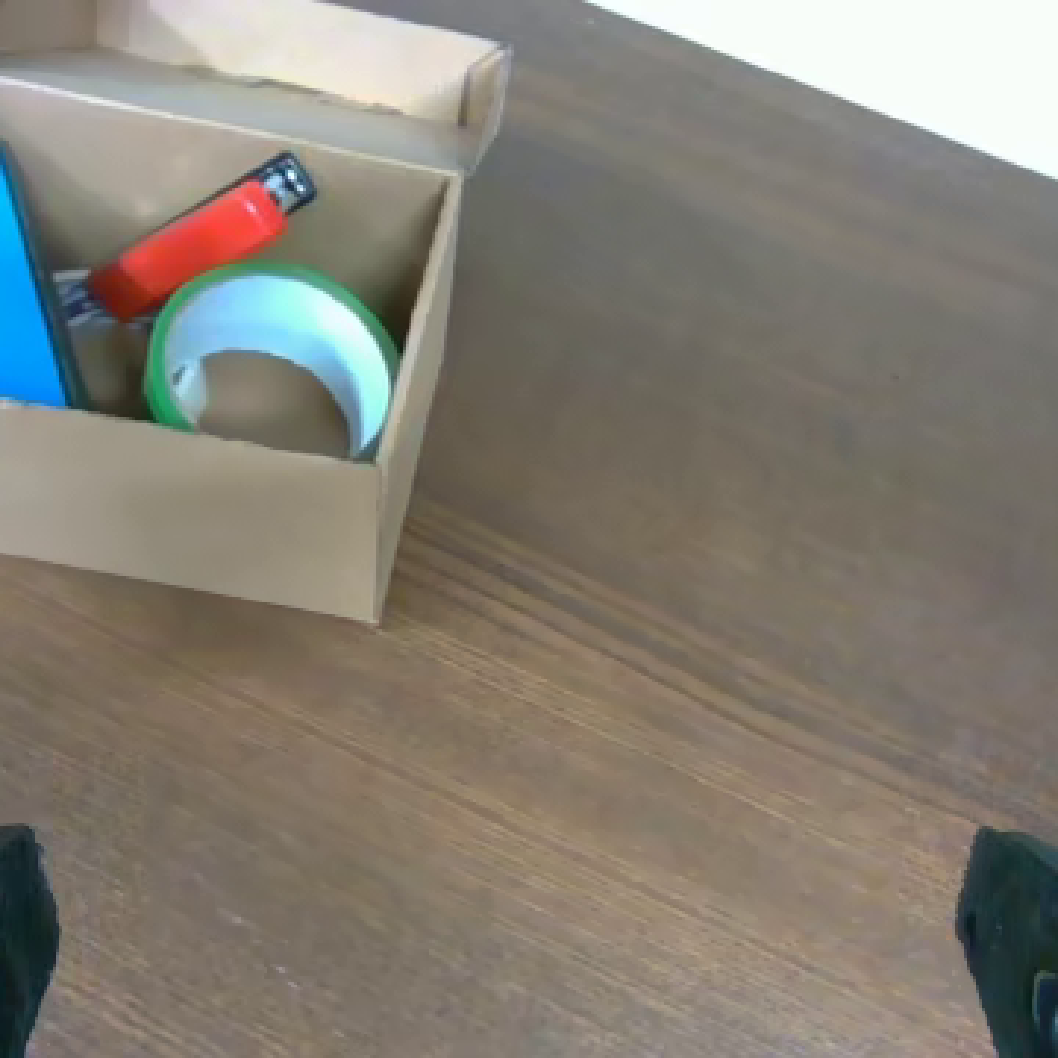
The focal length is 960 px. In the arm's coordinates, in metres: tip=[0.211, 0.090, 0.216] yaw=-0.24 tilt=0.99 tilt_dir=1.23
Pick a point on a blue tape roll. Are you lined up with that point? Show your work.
Blue tape roll: at (10, 304)
Going straight down, the gripper lands at: (405, 1036)
Gap right in the picture ≈ -0.147 m
Gap up in the picture ≈ 0.204 m
Picture right, in the arm's axes = (cos(yaw), sin(yaw)) = (cos(-0.24), sin(-0.24)) = (0.971, -0.238)
Picture up, in the arm's axes = (-sin(yaw), cos(yaw)) = (0.238, 0.971)
Move = gap right × picture right + gap up × picture up = -0.147 × (0.971, -0.238) + 0.204 × (0.238, 0.971) = (-0.094, 0.233) m
Goal = tip + move = (0.211, 0.090) + (-0.094, 0.233) = (0.117, 0.323) m
Length of the move = √((-0.094)² + 0.233²) = 0.251 m
Lined up (within 0.02 m)? 0.251 ≥ 0.02, so no
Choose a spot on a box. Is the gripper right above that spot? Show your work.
Box: at (142, 92)
Going straight down, the gripper lands at: (405, 1036)
Gap right in the picture ≈ -0.125 m
Gap up in the picture ≈ 0.307 m
Picture right, in the arm's axes = (cos(yaw), sin(yaw)) = (cos(-0.24), sin(-0.24)) = (0.971, -0.238)
Picture up, in the arm's axes = (-sin(yaw), cos(yaw)) = (0.238, 0.971)
Move = gap right × picture right + gap up × picture up = -0.125 × (0.971, -0.238) + 0.307 × (0.238, 0.971) = (-0.048, 0.328) m
Goal = tip + move = (0.211, 0.090) + (-0.048, 0.328) = (0.163, 0.418) m
Length of the move = √((-0.048)² + 0.328²) = 0.331 m
Lined up (within 0.02 m)? 0.331 ≥ 0.02, so no
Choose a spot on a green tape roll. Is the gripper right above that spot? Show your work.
Green tape roll: at (271, 310)
Going straight down, the gripper lands at: (405, 1036)
Gap right in the picture ≈ -0.070 m
Gap up in the picture ≈ 0.238 m
Picture right, in the arm's axes = (cos(yaw), sin(yaw)) = (cos(-0.24), sin(-0.24)) = (0.971, -0.238)
Picture up, in the arm's axes = (-sin(yaw), cos(yaw)) = (0.238, 0.971)
Move = gap right × picture right + gap up × picture up = -0.070 × (0.971, -0.238) + 0.238 × (0.238, 0.971) = (-0.011, 0.248) m
Goal = tip + move = (0.211, 0.090) + (-0.011, 0.248) = (0.200, 0.338) m
Length of the move = √((-0.011)² + 0.248²) = 0.248 m
Lined up (within 0.02 m)? 0.248 ≥ 0.02, so no
